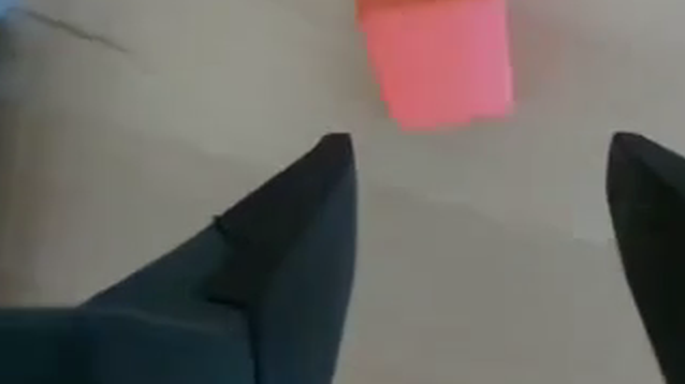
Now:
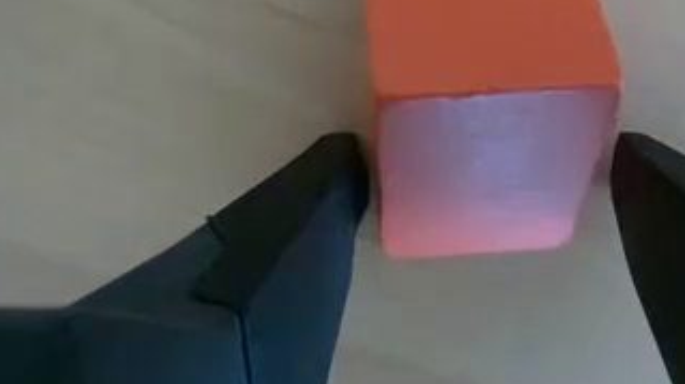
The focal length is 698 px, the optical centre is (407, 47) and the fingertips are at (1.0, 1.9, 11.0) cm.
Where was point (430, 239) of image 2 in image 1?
[419, 111]
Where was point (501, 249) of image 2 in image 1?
[468, 116]
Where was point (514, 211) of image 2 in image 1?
[467, 87]
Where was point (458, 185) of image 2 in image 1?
[425, 67]
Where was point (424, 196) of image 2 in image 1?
[405, 76]
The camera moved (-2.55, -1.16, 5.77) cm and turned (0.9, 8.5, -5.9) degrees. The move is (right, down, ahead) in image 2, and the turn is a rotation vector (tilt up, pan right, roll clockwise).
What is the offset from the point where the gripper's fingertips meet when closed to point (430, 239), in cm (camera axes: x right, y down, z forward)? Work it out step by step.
Same point in image 1: (419, 111)
Lens distortion: small
With the camera's turn undone = (419, 111) rotated by (-0.9, -8.5, 5.9) degrees = (308, 118)
Parallax in x = 308 - 430 = -122 px
Pixels from centre = 308 - 407 = -99 px
Depth = (focal length * move right - pixels from centre * move ahead) / parallax = (698 * (-2.55) - (-99) * 5.77) / (-122) = (-1779.9 - (-571.23)) / (-122) = -1208.67 / (-122) = 9.9 cm
Right of the camera = (x - centre x) * depth / focal length = (430 - 407) * 9.9 / 698 = 0.3 cm
Down from the camera = (y - centre y) * depth / focal length = (239 - 47) * 9.9 / 698 = 2.7 cm
From the fingertips = (right, down, depth) - fingertips = (0.3, 2.7, 9.9) - (1.0, 1.9, 11.0) = (-0.7, 0.8, -1.1) cm
Is that point where the fingertips would close? yes
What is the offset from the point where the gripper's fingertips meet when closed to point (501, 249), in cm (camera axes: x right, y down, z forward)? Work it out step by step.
Same point in image 1: (468, 116)
Lens distortion: small
With the camera's turn undone = (468, 116) rotated by (-0.9, -8.5, 5.9) degrees = (356, 128)
Parallax in x = 356 - 501 = -145 px
Pixels from centre = 356 - 407 = -51 px
Depth = (focal length * move right - pixels from centre * move ahead) / parallax = (698 * (-2.55) - (-51) * 5.77) / (-145) = (-1779.9 - (-294.27)) / (-145) = -1485.63 / (-145) = 10.2 cm
Right of the camera = (x - centre x) * depth / focal length = (501 - 407) * 10.2 / 698 = 1.4 cm
Down from the camera = (y - centre y) * depth / focal length = (249 - 47) * 10.2 / 698 = 3.0 cm
From the fingertips = (right, down, depth) - fingertips = (1.4, 3.0, 10.2) - (1.0, 1.9, 11.0) = (0.4, 1.1, -0.8) cm
Is that point where the fingertips would close? yes
